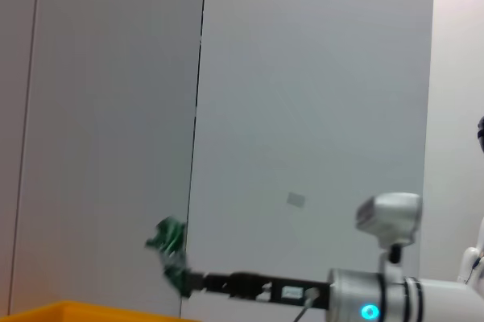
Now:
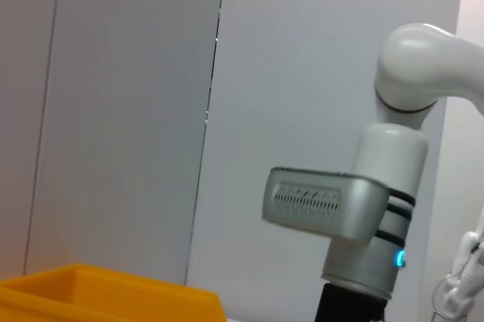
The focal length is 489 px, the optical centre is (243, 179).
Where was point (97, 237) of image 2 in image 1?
[83, 272]
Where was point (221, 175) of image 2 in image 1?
[210, 203]
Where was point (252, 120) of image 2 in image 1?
[237, 147]
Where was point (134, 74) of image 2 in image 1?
[114, 109]
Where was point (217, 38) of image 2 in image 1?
[198, 69]
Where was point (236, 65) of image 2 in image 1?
[219, 95]
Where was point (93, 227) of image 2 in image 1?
[78, 262]
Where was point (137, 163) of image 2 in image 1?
[122, 195]
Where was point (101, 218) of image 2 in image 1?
[87, 253]
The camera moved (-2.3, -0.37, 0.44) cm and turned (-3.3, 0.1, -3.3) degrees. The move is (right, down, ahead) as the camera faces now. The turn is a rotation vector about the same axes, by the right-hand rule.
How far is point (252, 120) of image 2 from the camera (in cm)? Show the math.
In image 1: (237, 147)
Lens distortion: small
With the camera's turn undone = (237, 147) rotated by (3.3, -0.1, 3.3) degrees = (239, 118)
Shift in x = 239 - 252 = -13 px
Pixels from centre = 239 - 243 = -4 px
Depth = (focal length * move right - pixels from centre * move ahead) / shift = (489 * (-2.3) - (-4) * 0.44) / (-13) = (-1124.7 - (-1.76)) / (-13) = -1122.94 / (-13) = 86.4 cm
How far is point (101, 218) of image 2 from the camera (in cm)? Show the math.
In image 1: (87, 253)
Lens distortion: small
With the camera's turn undone = (87, 253) rotated by (3.3, -0.1, 3.3) degrees = (84, 215)
Shift in x = 84 - 101 = -17 px
Pixels from centre = 84 - 243 = -159 px
Depth = (focal length * move right - pixels from centre * move ahead) / shift = (489 * (-2.3) - (-159) * 0.44) / (-17) = (-1124.7 - (-69.96)) / (-17) = -1054.74 / (-17) = 62.0 cm
